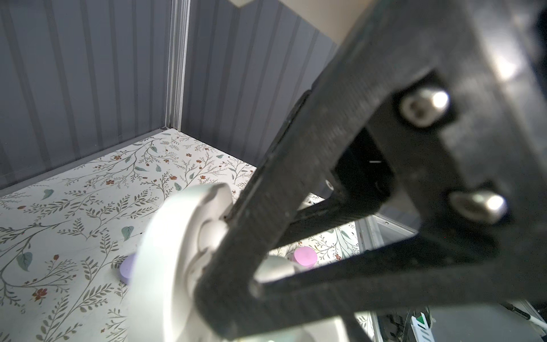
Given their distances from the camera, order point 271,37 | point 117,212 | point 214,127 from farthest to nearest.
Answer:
point 214,127 → point 271,37 → point 117,212

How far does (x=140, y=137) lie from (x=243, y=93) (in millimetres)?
348

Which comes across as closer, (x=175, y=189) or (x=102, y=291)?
(x=102, y=291)

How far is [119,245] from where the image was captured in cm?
33.5

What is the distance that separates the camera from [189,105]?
70.4 cm

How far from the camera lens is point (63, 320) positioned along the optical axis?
244mm

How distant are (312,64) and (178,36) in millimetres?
420

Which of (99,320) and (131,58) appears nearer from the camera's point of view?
(99,320)

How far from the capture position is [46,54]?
0.346 m

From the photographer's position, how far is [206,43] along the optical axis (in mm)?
601

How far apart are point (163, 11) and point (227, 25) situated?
17.4cm

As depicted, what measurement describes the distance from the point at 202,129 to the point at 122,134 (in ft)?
0.815

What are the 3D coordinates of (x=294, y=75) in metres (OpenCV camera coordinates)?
(0.064, -0.269, 0.580)

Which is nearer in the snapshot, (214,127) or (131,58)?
(131,58)

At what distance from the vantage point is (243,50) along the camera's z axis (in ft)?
1.915

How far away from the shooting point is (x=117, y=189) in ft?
1.374

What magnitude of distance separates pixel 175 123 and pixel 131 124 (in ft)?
0.562

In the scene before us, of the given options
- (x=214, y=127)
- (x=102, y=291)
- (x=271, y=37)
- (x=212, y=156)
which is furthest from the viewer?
(x=214, y=127)

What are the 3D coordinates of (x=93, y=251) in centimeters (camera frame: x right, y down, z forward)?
(-29.5, 12.5, 31.3)

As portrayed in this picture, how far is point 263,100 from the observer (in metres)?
0.634

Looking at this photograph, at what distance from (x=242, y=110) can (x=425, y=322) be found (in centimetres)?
71.7

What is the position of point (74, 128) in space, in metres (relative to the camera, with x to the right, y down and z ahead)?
(-0.452, -0.090, 0.435)

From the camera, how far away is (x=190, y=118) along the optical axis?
72.5 centimetres
